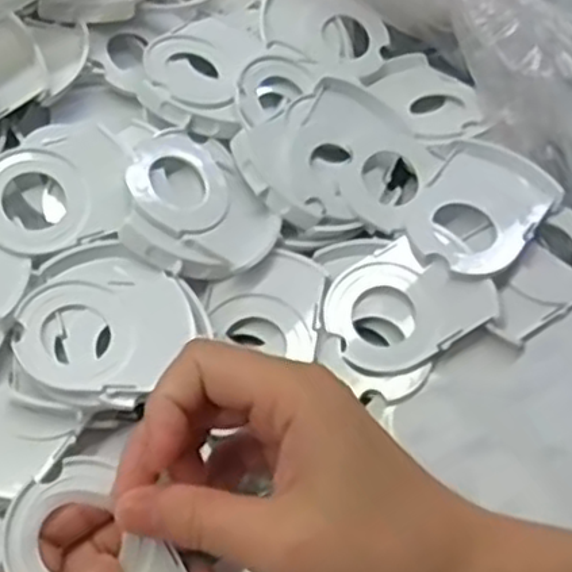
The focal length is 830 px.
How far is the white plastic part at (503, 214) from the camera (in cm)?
41.1
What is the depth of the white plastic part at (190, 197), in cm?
40.2
